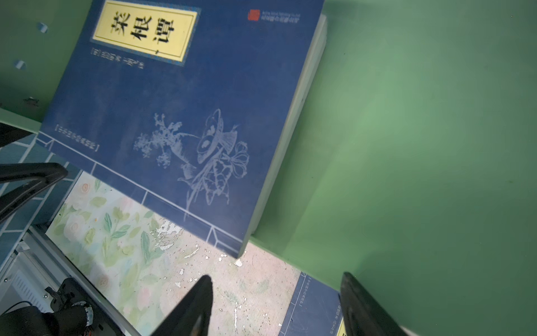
(1) Which lateral side of the fingertips, as seen in the photo, is the blue cover @ (172, 130) on?
Solution: Left.
(2) left or right: which way must the yellow title label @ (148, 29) be moved to line up with the gripper?
Solution: Right.
(3) In the image, is the blue cover @ (172, 130) down or up with respect to the yellow title label?
Solution: Down.
